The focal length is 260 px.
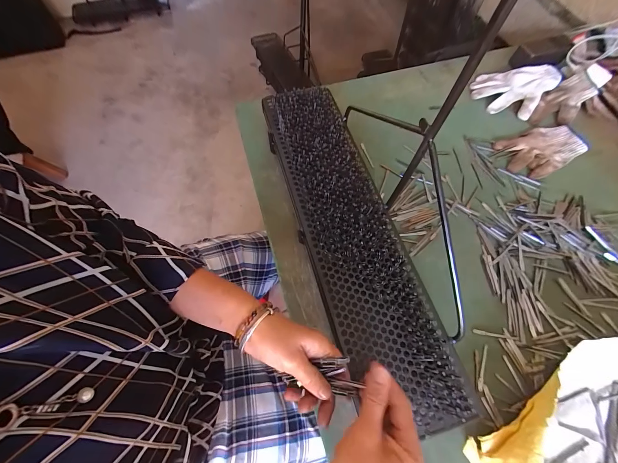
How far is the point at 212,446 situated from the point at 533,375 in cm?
48.1

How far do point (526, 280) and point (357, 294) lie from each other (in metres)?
0.32

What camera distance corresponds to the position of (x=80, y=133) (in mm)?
1508

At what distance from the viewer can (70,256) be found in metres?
0.21

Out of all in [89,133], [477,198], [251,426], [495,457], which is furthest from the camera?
[89,133]

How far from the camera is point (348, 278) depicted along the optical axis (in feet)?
1.25

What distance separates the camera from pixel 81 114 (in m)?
1.60

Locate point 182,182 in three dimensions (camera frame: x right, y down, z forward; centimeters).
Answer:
(-64.3, -25.0, 132.5)

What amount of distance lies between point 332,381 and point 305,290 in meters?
0.17

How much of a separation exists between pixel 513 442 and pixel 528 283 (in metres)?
0.25

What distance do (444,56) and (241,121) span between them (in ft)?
1.89

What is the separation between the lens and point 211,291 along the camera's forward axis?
291 mm

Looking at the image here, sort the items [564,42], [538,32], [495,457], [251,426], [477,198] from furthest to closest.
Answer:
[538,32] > [564,42] > [477,198] > [251,426] > [495,457]

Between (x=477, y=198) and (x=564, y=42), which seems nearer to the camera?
(x=477, y=198)

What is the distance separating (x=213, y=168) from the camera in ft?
4.67

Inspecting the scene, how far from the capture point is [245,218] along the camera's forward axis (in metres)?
1.16

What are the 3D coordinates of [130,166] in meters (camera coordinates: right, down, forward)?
(-0.960, -0.349, 1.396)

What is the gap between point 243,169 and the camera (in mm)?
1295

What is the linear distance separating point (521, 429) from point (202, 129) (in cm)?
165.4

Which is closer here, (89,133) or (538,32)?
(538,32)

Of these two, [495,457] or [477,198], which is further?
[477,198]

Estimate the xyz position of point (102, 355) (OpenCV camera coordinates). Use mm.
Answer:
(-172, 103, 217)

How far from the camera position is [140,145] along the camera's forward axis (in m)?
1.40
